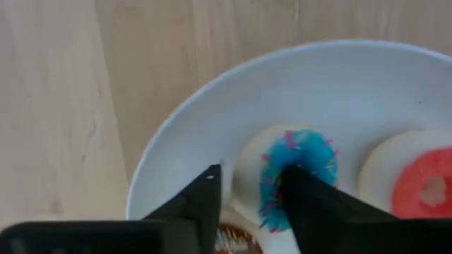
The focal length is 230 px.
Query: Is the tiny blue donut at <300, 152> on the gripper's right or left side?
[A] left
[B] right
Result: B
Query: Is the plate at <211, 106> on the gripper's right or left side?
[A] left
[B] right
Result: A
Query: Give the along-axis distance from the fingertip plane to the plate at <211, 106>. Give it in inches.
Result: 0.4 inches
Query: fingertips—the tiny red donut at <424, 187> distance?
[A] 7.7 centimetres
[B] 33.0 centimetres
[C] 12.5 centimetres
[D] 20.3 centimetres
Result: A
